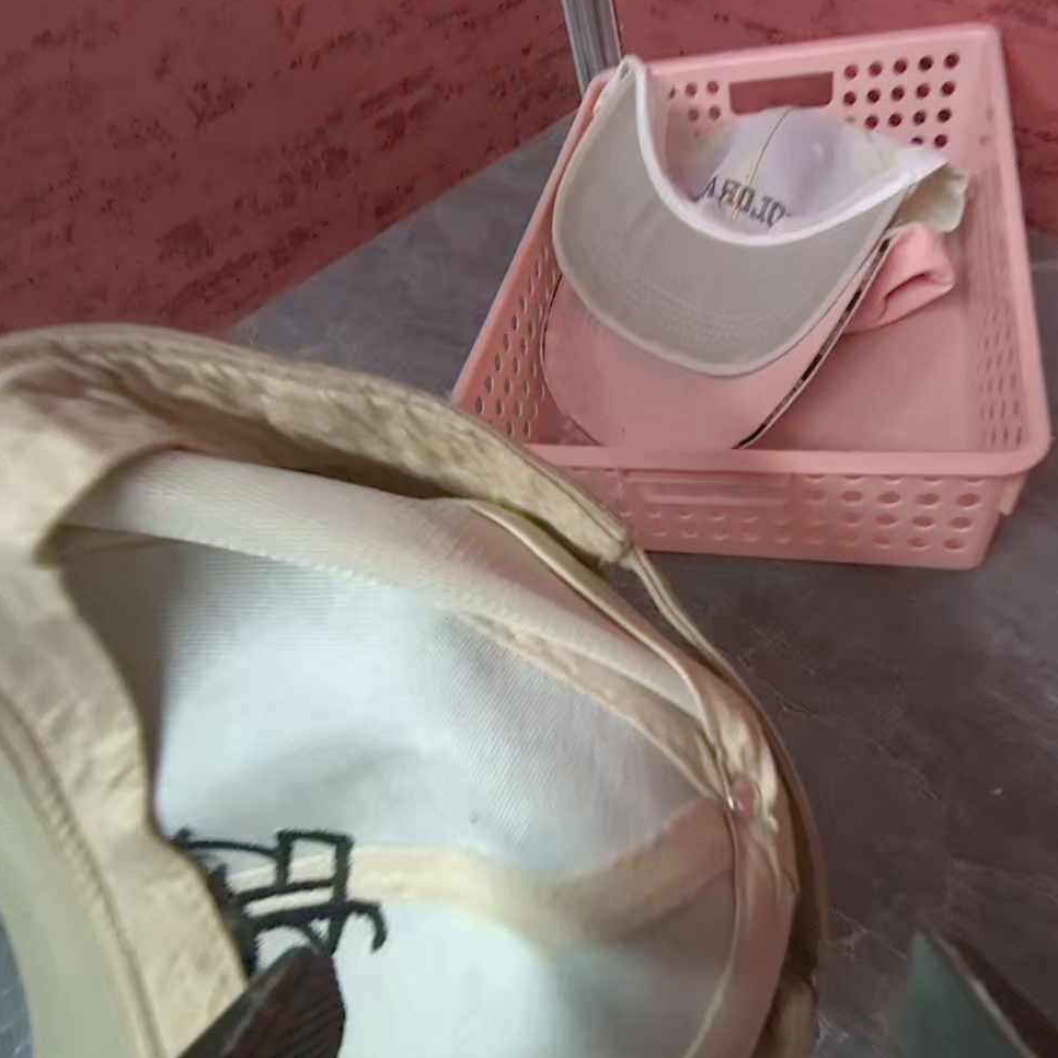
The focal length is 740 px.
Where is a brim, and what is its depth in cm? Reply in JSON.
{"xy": [717, 303], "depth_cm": 41.1}
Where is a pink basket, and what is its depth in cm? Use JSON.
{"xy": [885, 473], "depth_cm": 28.0}
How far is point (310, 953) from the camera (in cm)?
8.9
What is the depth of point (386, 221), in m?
0.701
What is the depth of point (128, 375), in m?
0.123
